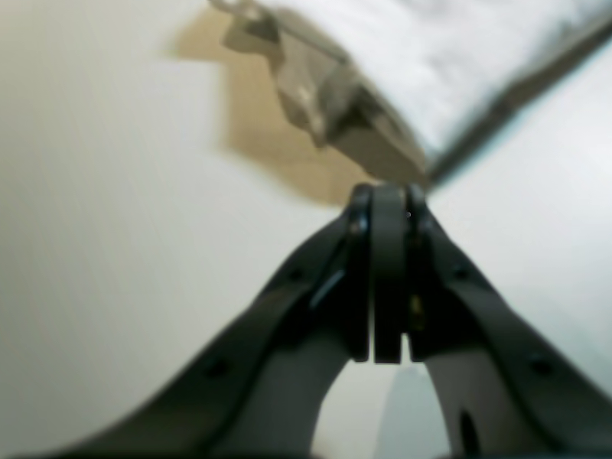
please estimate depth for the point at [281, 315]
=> 7.7 centimeters
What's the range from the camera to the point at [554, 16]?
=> 20.5 centimeters
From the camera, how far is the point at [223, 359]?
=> 6.9 centimeters
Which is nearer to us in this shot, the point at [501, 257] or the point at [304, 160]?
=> the point at [501, 257]
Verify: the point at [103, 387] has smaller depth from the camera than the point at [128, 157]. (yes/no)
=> yes
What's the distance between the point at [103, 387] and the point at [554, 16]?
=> 31.3 centimeters
